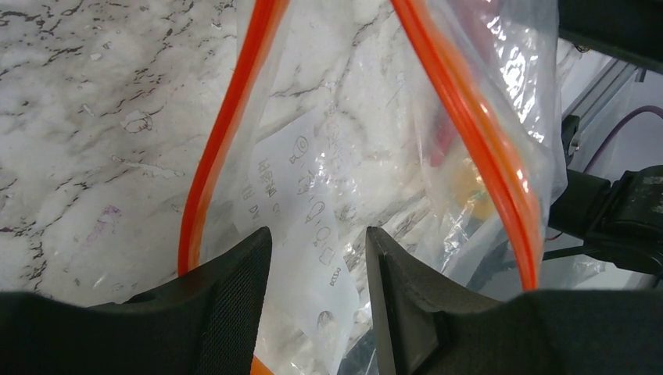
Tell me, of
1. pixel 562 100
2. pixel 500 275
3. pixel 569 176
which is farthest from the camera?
pixel 500 275

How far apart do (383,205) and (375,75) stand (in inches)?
3.18

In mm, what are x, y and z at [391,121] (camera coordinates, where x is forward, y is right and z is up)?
(191, 32, 40)

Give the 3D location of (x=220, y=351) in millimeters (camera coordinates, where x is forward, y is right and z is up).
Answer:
(80, -27, -38)

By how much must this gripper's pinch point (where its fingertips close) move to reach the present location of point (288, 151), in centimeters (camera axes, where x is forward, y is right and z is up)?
(0.4, -1.4, 3.7)

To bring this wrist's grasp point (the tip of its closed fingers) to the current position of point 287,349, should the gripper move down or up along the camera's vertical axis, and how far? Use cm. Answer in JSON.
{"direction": "down", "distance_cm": 7.8}

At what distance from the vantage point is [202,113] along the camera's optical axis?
0.123 metres

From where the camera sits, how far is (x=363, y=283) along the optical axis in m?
0.232

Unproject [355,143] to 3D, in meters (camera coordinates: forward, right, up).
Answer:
(0.179, 0.011, 0.026)

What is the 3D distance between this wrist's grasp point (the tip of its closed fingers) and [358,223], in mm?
59

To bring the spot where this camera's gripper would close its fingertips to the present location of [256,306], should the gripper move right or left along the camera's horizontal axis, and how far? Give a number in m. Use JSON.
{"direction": "left", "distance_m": 0.020}

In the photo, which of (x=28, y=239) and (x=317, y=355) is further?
(x=317, y=355)

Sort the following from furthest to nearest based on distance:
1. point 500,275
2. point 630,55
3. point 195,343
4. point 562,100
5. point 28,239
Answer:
1. point 500,275
2. point 562,100
3. point 630,55
4. point 28,239
5. point 195,343

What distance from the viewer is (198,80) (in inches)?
4.67

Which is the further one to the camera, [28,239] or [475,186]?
[475,186]

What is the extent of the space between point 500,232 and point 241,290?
31.7 centimetres

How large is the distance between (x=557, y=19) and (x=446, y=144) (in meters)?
0.097

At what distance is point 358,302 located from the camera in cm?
23.6

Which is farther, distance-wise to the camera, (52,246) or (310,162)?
(310,162)

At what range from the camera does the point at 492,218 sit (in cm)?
31.6

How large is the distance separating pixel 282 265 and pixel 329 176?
52mm

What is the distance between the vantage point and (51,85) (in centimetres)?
9.4

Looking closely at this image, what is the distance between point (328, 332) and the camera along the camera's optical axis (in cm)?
22.4

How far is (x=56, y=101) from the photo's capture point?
3.79 inches

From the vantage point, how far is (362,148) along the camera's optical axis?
184 mm

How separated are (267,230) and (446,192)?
166 millimetres

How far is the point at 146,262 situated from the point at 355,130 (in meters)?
0.112
